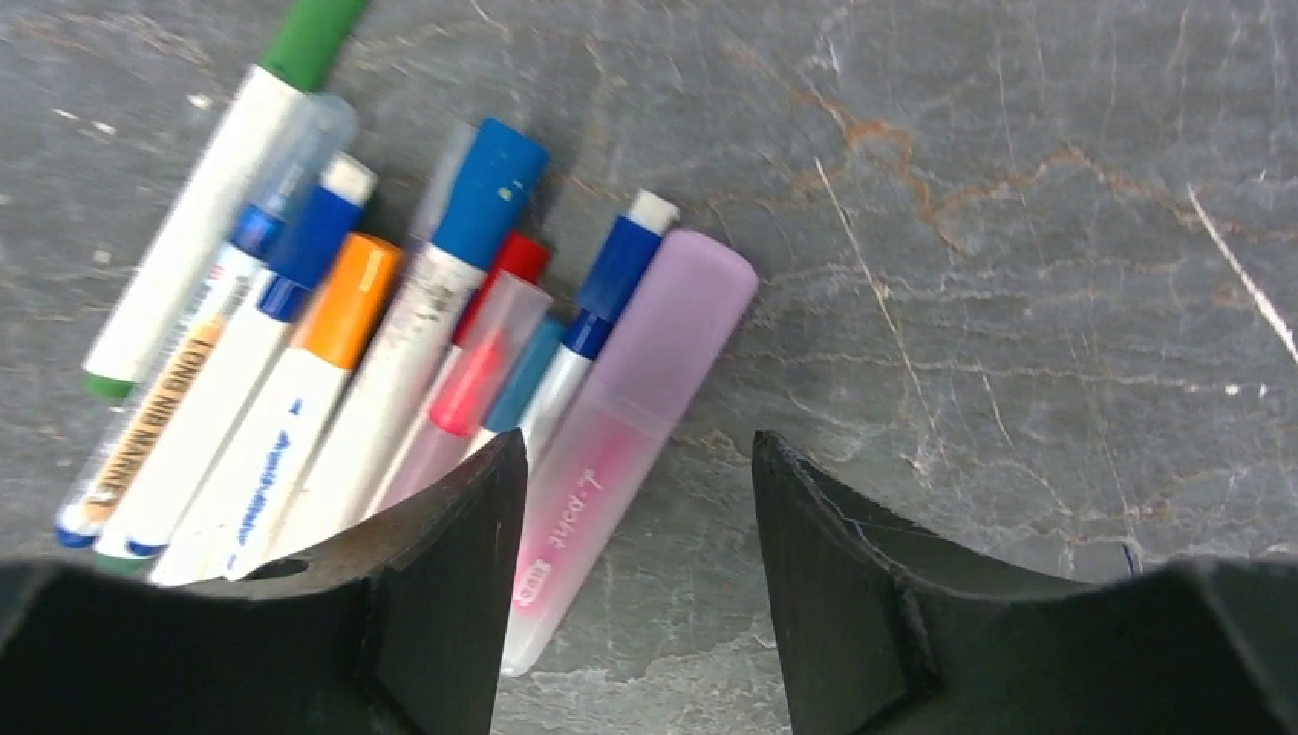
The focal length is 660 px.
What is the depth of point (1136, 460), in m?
0.164
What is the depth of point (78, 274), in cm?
17.2
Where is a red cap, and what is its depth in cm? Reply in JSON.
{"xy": [525, 256], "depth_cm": 15.7}
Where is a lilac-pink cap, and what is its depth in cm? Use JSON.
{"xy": [695, 290], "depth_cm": 15.3}
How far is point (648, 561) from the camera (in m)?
0.172
